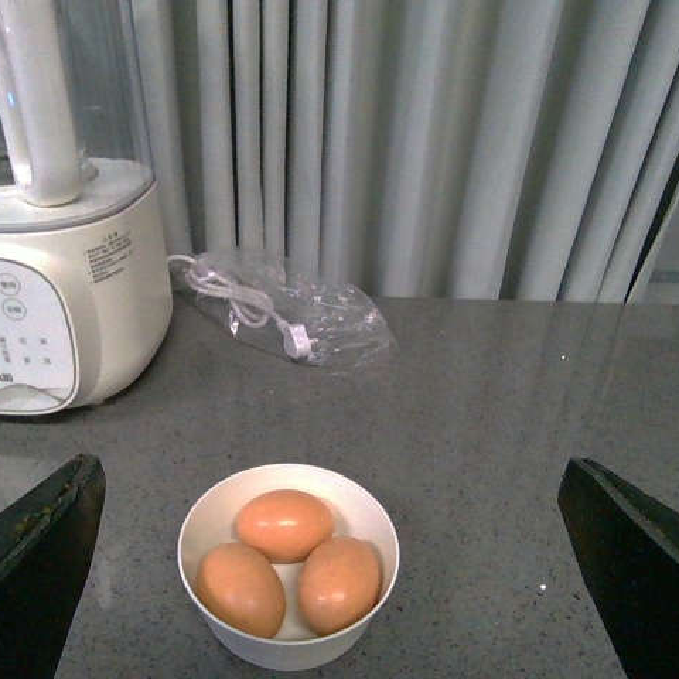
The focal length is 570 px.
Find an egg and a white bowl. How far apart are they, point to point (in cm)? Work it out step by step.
Egg: pixel (340, 573), depth: about 28.7 cm
White bowl: pixel (296, 650), depth: about 26.2 cm
Offset across the image: about 3.5 cm
Depth offset = 28.7 - 26.2 = 2.5 cm
Total distance = sqrt(offset across the image^2 + depth offset^2) = sqrt(3.5^2 + 2.5^2) = 4.3 cm
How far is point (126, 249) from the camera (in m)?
0.422
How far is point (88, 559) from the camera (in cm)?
9.4
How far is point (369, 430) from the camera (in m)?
0.457
